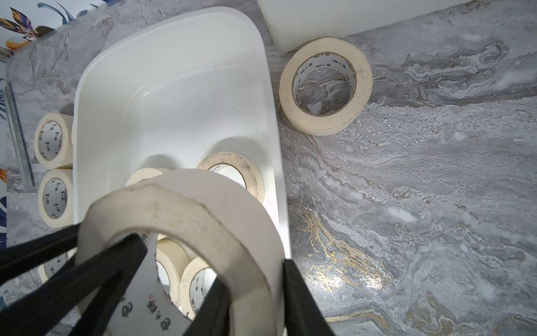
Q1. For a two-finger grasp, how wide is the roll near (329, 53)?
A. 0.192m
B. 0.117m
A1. B

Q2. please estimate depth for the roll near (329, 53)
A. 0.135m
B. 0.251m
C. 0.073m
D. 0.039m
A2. B

